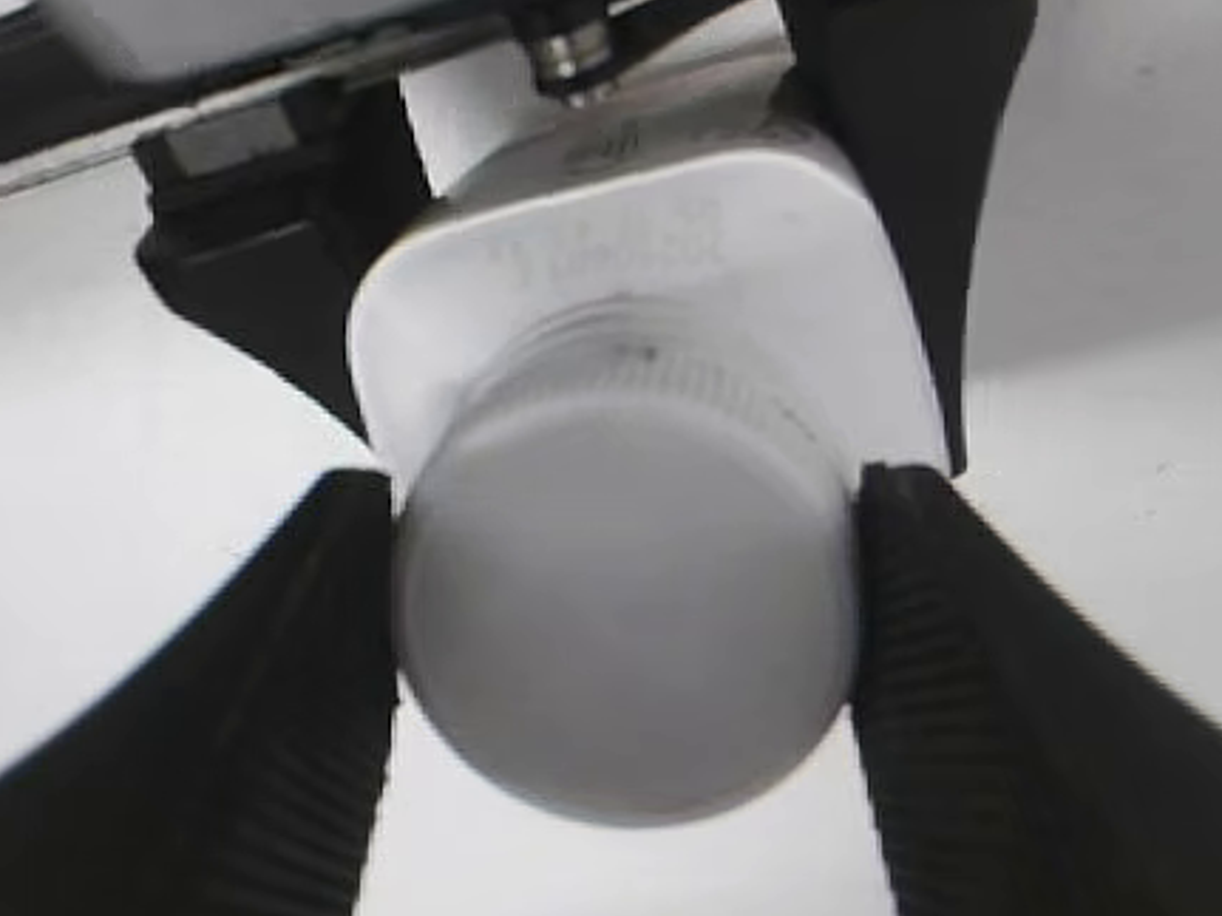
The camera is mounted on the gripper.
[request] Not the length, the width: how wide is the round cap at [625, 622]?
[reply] Somewhere near 1.4 in.
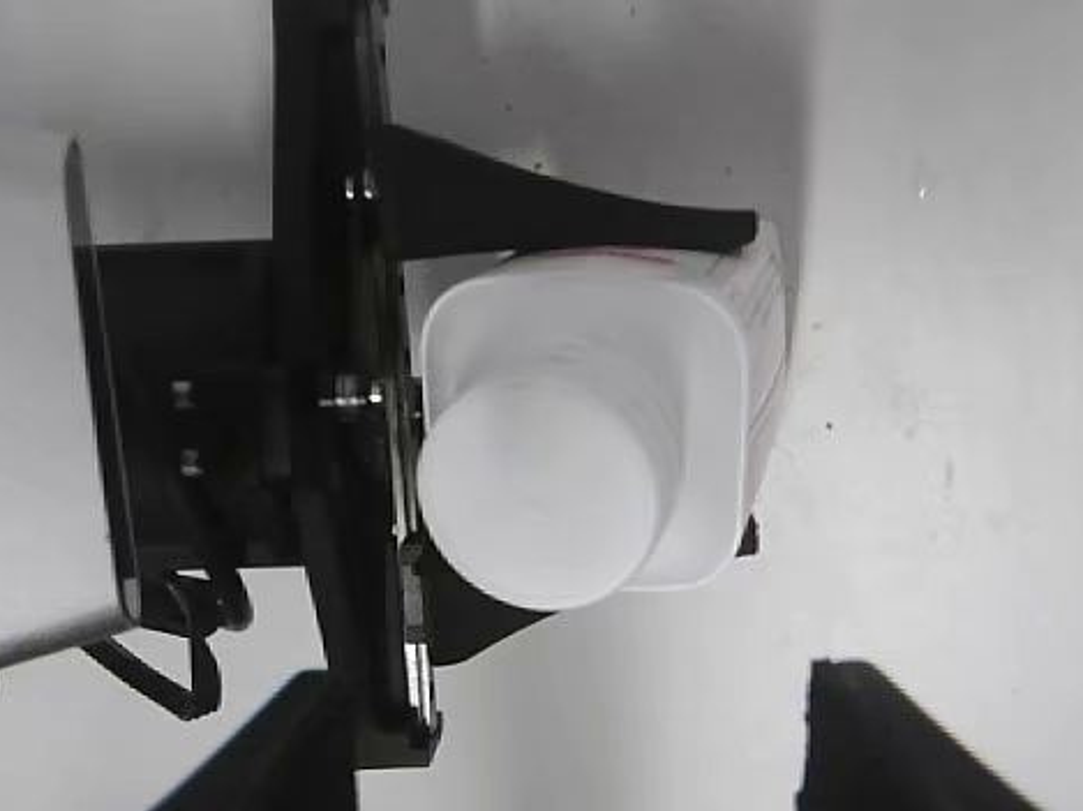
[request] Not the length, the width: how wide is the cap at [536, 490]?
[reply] Somewhere near 1.5 in.
